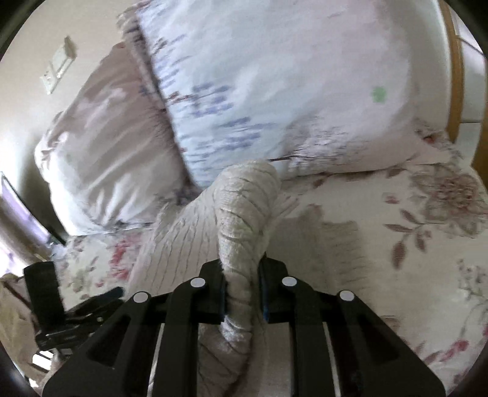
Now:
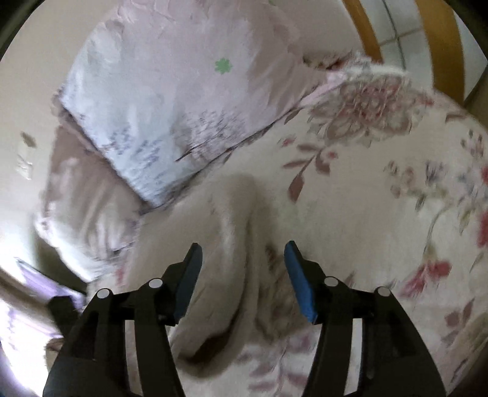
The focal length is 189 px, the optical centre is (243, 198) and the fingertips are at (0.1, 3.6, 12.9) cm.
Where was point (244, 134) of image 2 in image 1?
[351, 169]
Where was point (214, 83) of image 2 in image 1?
[364, 105]
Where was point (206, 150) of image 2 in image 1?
[307, 165]
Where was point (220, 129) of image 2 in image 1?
[338, 154]
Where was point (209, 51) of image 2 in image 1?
[375, 70]
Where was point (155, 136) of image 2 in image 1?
[266, 119]
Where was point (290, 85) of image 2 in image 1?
[403, 142]
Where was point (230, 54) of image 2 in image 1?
[389, 87]
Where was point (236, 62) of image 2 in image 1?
[391, 99]
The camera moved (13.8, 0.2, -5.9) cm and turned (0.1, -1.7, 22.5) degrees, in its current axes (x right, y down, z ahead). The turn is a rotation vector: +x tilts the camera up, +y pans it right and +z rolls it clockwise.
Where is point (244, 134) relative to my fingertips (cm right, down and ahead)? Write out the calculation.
Match in image 1: (351, 169)
Lens distortion: too large to triangulate
Estimated depth ≈ 30.1 cm
Right of the camera ≈ 0.2 cm
Down from the camera ≈ -10.5 cm
Offset = (right, down, depth) − fingertips = (0.2, -10.5, 30.1) − (0.1, 3.6, 12.9) = (0.1, -14.1, 17.2) cm
Between the fingers? no
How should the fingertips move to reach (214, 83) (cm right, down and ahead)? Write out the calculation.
Match in image 1: (364, 105)
Lens distortion: too large to triangulate
Estimated depth ≈ 22.8 cm
Right of the camera ≈ -4.1 cm
Down from the camera ≈ -16.2 cm
Offset = (right, down, depth) − fingertips = (-4.1, -16.2, 22.8) − (0.1, 3.6, 12.9) = (-4.2, -19.8, 9.9) cm
Between the fingers? no
